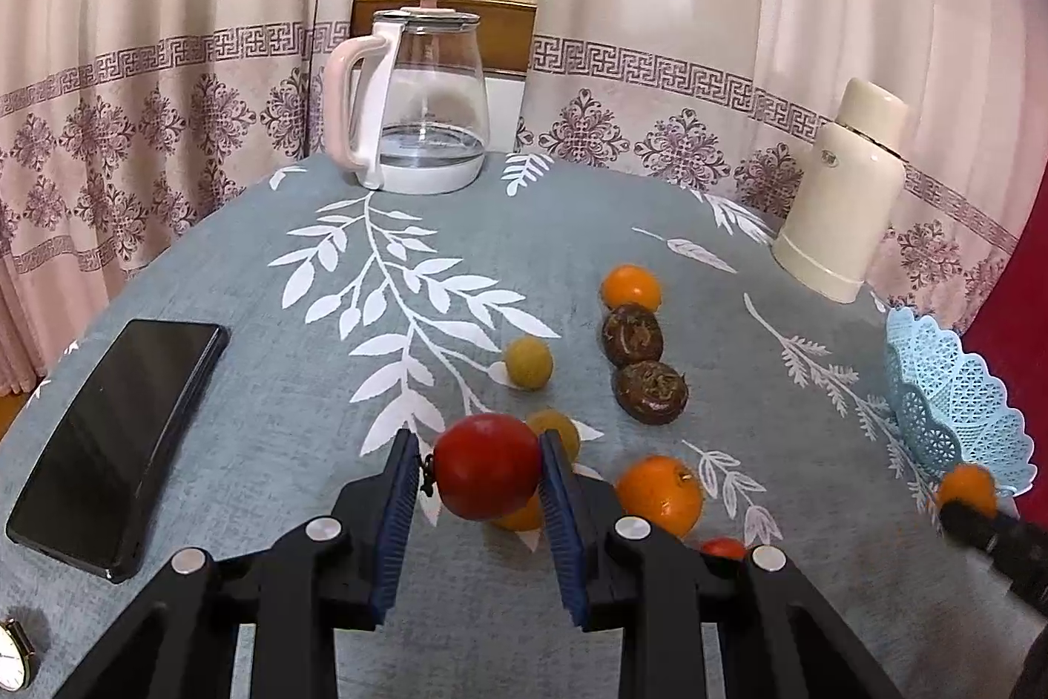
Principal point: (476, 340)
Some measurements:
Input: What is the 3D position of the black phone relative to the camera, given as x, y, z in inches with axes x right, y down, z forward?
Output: (-6.5, 2.6, 5.8)
